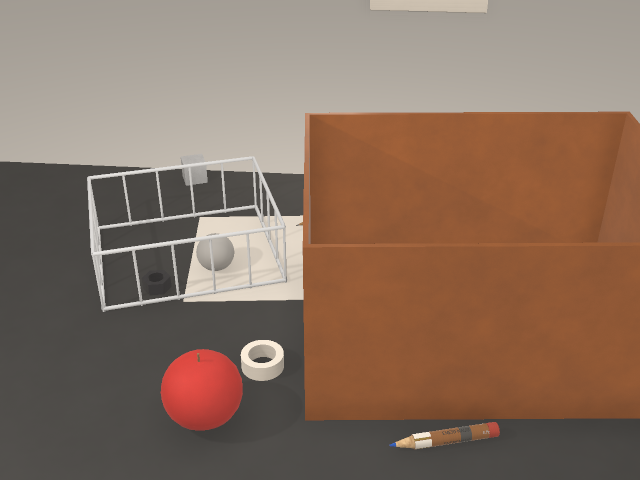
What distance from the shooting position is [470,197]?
40.44 inches

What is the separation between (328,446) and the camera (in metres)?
0.81

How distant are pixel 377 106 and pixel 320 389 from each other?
94.09 inches

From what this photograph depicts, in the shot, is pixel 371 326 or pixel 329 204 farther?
pixel 329 204

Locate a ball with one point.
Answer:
[219, 253]

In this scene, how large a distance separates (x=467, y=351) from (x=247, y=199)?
545mm

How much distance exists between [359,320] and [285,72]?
108.79 inches

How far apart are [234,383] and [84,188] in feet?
1.93

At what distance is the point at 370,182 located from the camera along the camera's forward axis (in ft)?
3.33

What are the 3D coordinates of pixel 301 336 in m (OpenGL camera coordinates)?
(-0.022, -0.117, -0.951)

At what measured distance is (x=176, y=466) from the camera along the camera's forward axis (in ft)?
2.57

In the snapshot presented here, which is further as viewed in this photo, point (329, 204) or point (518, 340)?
point (329, 204)

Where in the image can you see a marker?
(449, 436)

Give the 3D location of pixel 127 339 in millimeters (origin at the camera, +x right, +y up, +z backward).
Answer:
(-232, -120, -946)

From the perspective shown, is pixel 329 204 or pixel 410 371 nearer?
pixel 410 371

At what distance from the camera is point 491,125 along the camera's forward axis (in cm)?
97.2

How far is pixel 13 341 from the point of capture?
943mm

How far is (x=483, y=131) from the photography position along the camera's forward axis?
97.6 cm

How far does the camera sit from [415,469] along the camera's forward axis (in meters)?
0.78
